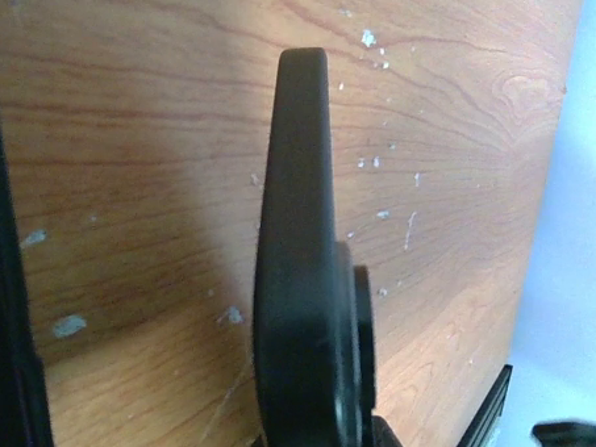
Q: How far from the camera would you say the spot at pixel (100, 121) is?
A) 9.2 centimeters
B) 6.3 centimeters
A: A) 9.2 centimeters
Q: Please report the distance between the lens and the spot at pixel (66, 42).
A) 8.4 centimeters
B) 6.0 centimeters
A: A) 8.4 centimeters
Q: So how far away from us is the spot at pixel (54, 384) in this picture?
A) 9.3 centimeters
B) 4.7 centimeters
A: A) 9.3 centimeters
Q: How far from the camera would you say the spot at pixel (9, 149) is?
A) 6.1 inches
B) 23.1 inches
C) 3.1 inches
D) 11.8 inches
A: C) 3.1 inches
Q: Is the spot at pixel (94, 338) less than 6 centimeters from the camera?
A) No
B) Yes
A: A) No
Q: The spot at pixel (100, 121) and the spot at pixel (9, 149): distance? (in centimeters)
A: 1.6 centimeters.
